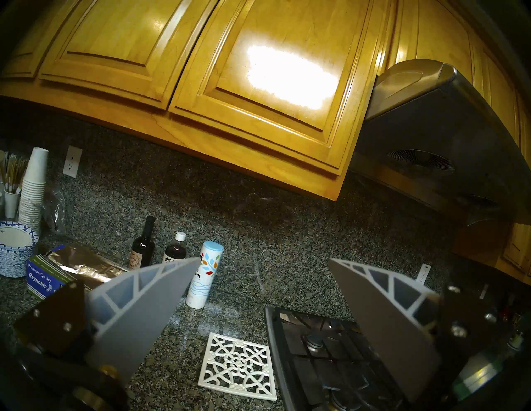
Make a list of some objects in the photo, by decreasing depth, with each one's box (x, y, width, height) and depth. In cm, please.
- white electrical outlet: [416, 263, 15, 22], 90.2 cm
- white electrical outlet: [63, 146, 19, 32], 63.5 cm
- dark glass bottle: [163, 232, 23, 30], 63.3 cm
- dark glass bottle: [129, 216, 26, 53], 63.3 cm
- white salt canister: [186, 241, 38, 68], 60.4 cm
- black gas stove: [265, 307, 144, 104], 50.5 cm
- white decorative trivet: [198, 333, 79, 68], 42.5 cm
- wooden cabinet: [169, 0, 223, 175], 42.2 cm

